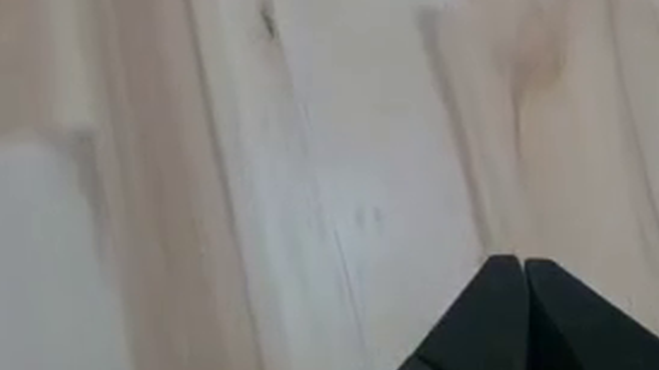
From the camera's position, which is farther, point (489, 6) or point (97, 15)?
point (489, 6)

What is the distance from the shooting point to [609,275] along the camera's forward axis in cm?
26.5

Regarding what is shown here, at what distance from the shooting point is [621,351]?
0.073 meters

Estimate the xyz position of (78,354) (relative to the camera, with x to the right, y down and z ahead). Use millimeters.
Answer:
(-68, 47, 231)

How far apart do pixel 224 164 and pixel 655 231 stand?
0.154 m

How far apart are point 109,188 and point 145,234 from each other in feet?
0.057

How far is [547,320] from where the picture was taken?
0.082 m

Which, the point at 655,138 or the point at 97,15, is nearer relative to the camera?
the point at 97,15

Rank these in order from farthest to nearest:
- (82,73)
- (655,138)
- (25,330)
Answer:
(655,138)
(82,73)
(25,330)

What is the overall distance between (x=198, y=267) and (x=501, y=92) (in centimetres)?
12.0

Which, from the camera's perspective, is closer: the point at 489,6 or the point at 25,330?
the point at 25,330

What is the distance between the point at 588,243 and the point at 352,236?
8.4 cm

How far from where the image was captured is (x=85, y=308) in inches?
9.20

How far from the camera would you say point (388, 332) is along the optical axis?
247mm

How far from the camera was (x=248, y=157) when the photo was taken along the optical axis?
0.832ft

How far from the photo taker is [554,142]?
275mm

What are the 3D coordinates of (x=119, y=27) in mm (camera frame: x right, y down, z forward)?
(-65, -50, 257)

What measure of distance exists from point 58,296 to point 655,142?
209 mm

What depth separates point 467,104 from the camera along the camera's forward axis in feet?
0.893

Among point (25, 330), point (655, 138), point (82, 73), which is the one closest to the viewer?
point (25, 330)

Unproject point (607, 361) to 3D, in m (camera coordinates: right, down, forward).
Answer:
(0.026, 0.017, 0.071)

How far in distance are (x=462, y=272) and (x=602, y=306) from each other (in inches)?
6.77

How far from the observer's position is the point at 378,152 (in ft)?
0.859
